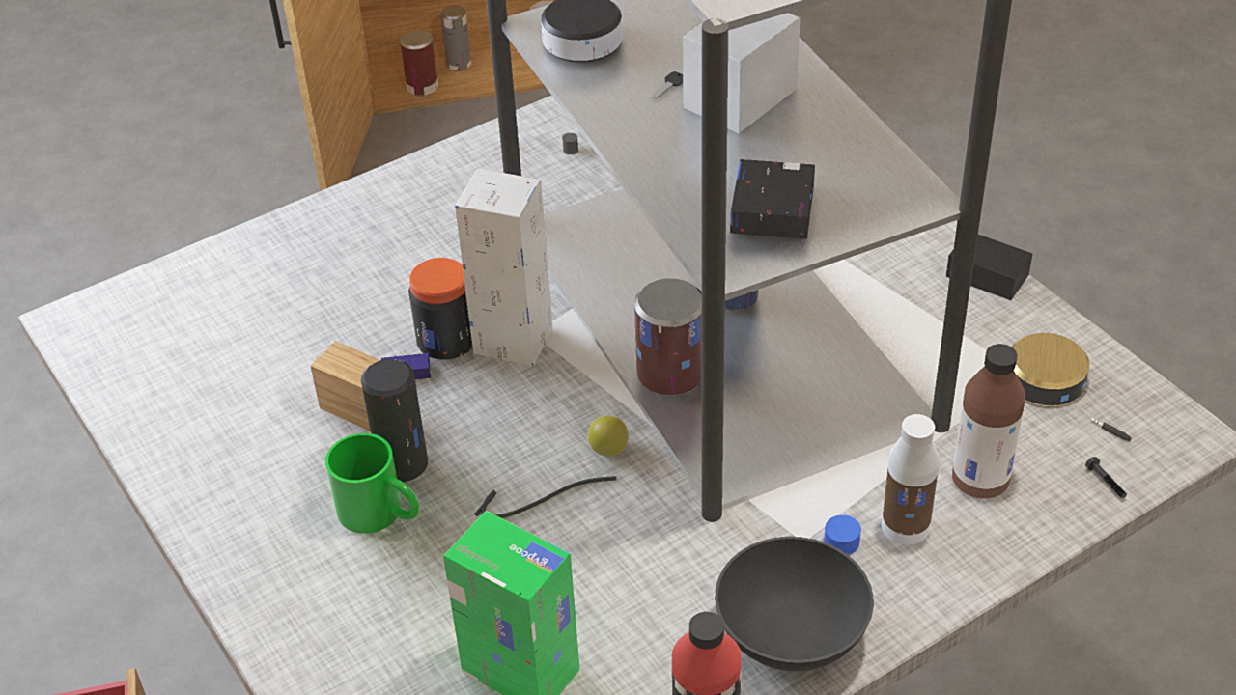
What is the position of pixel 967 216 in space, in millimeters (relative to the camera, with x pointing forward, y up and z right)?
(1611, 122, 325)

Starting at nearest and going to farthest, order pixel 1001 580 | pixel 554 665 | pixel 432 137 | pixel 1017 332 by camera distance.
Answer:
pixel 554 665 → pixel 1001 580 → pixel 1017 332 → pixel 432 137

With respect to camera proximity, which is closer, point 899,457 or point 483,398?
point 899,457

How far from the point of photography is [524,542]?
4.934 ft

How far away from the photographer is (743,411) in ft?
6.02

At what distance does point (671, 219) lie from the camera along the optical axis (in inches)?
63.81

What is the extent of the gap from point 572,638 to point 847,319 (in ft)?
1.82

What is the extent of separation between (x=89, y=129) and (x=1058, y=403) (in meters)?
2.36

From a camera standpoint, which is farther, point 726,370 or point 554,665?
point 726,370

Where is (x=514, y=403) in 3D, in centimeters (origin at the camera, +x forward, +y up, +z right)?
(186.5, -6.1, -11.2)

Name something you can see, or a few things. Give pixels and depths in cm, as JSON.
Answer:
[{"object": "cylinder", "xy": [843, 533], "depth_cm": 169.3}, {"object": "bowl", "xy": [794, 602], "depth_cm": 165.4}]

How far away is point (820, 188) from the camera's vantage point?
1.65 metres

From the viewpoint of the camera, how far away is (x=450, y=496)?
1772mm

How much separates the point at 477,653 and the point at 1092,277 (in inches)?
73.57

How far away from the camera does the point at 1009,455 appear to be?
1.71 meters

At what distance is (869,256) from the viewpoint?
2.02 meters

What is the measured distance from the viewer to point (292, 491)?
70.24 inches

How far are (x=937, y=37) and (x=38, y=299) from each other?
1.90 meters
